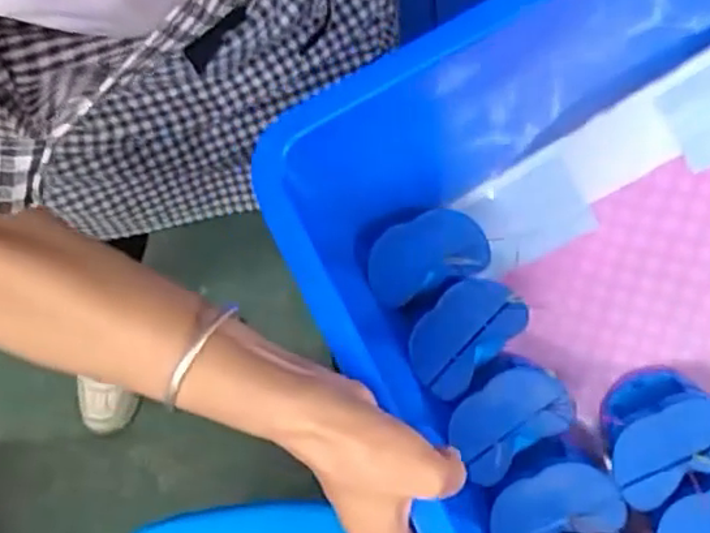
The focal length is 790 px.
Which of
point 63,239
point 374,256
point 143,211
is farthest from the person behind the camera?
point 143,211

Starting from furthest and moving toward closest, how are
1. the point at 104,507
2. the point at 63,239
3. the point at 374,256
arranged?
1. the point at 104,507
2. the point at 374,256
3. the point at 63,239

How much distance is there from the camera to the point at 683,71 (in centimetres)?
62.5

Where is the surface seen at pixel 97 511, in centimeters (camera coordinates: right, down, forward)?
(-38.5, 36.6, 118.2)

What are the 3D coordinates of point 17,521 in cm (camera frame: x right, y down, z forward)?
(-49.1, 37.2, 115.3)

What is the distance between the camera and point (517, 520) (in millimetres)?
581

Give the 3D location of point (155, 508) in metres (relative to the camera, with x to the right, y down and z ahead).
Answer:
(-0.302, 0.368, 1.199)

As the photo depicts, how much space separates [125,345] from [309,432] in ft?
0.31

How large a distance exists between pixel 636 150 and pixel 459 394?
24.6 centimetres

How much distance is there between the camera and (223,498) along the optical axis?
47.21 inches

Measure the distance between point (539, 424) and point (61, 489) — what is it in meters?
0.86

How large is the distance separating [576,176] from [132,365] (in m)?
0.43

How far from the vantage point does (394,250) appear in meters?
0.64

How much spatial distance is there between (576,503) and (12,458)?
3.060 ft

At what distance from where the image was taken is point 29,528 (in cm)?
115.4

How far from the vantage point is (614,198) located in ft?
2.13

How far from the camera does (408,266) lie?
63.1 cm

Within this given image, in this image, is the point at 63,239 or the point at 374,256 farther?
the point at 374,256

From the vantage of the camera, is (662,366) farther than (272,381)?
Yes

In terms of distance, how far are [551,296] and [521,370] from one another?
8.8 centimetres

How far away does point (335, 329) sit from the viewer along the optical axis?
1.450 ft

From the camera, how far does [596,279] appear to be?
2.116 ft
